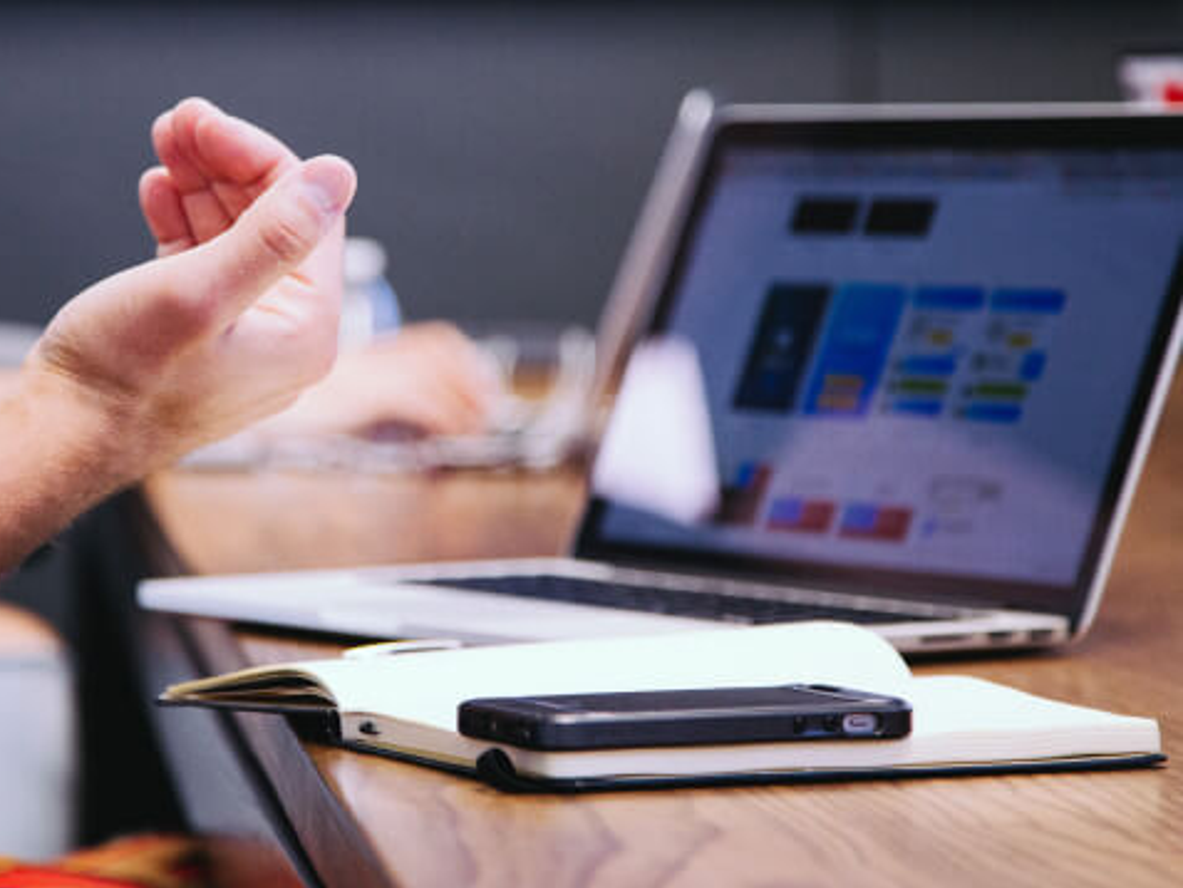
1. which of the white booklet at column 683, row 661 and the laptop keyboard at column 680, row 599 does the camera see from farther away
laptop keyboard
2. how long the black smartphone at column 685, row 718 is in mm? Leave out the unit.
117
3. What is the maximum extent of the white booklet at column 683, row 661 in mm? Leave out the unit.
267
